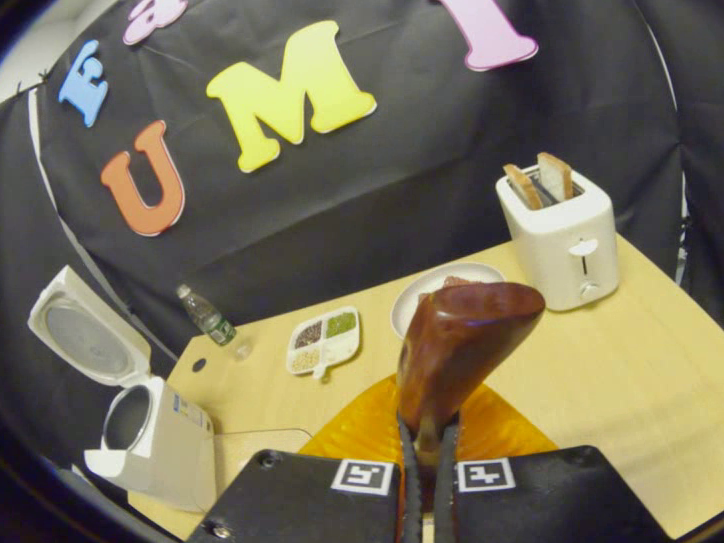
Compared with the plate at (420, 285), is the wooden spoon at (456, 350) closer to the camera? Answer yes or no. yes
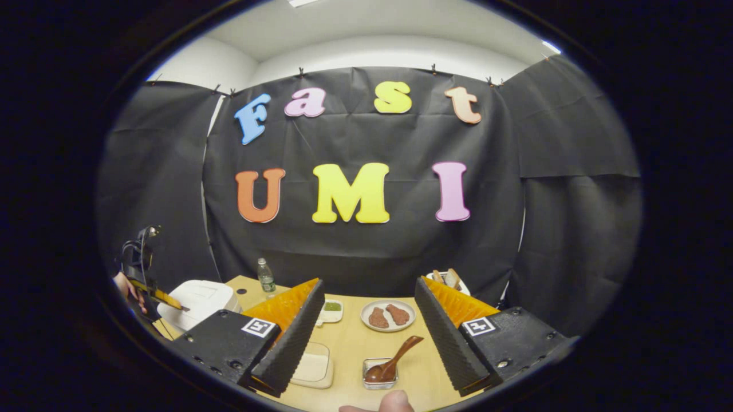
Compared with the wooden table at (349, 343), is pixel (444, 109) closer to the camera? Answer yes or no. no
